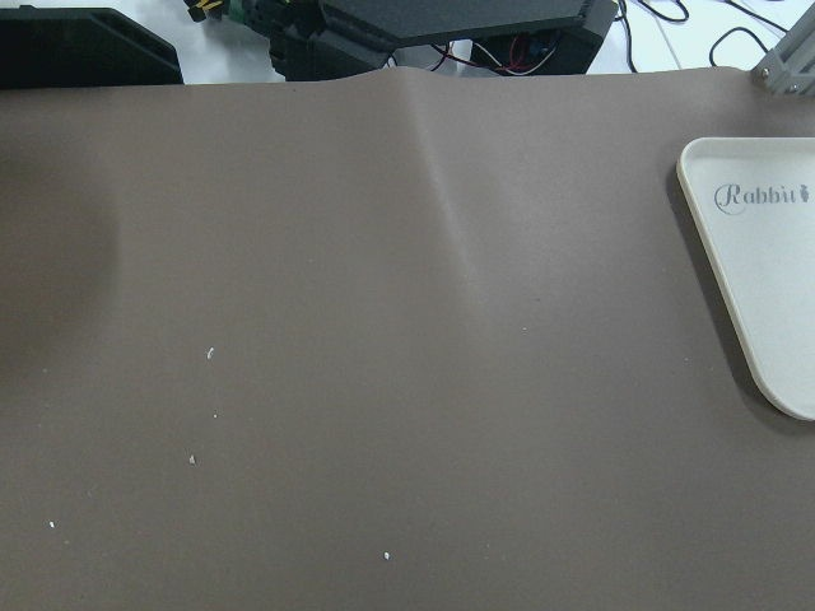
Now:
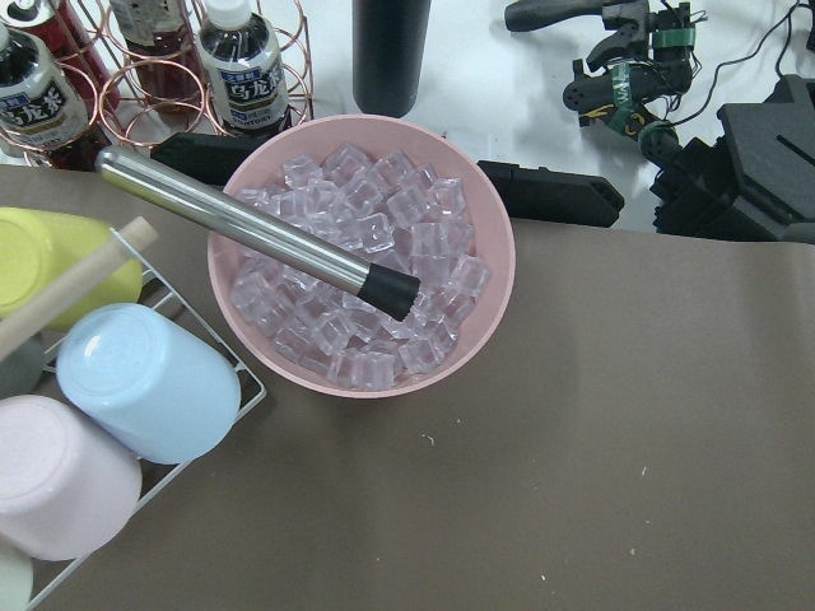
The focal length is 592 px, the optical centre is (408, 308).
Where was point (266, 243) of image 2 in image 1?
out of view
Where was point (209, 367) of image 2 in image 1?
out of view
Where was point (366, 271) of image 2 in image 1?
out of view
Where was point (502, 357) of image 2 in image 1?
[9, 248]
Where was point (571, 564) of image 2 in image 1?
[103, 491]
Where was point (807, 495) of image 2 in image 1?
[437, 338]
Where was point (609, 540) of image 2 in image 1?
[161, 447]
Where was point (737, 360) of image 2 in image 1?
[337, 203]
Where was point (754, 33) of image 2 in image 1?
out of view
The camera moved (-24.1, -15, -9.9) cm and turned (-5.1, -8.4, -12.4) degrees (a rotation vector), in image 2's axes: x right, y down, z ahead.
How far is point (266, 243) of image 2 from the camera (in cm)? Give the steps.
Match in image 1: out of view, so can't triangulate
Depth ≈ 36.5 cm
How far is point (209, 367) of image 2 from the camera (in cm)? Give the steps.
Match in image 1: out of view, so can't triangulate
Depth ≈ 32.9 cm
